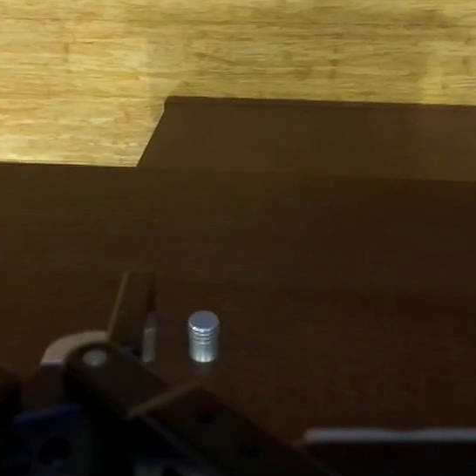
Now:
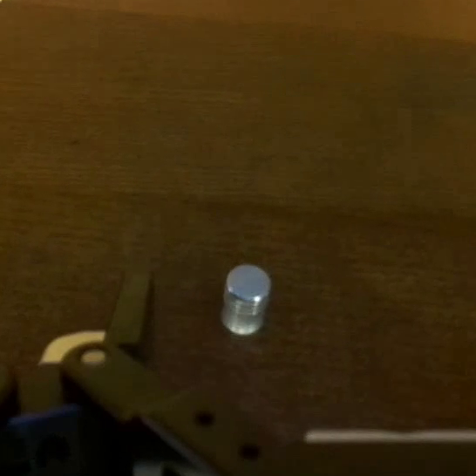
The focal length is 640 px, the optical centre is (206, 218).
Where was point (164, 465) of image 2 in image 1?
on the gripper
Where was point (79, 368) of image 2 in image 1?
on the gripper
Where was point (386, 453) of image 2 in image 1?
on the gripper
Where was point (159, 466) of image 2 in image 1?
on the gripper
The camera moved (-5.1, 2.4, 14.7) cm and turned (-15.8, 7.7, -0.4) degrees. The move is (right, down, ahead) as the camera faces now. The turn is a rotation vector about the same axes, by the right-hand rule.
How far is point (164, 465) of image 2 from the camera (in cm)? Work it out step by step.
Same point in image 1: it moves with the camera, so can't triangulate
Depth ≈ 9.3 cm
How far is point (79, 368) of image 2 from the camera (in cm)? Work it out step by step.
Same point in image 1: it moves with the camera, so can't triangulate
Depth ≈ 11.2 cm
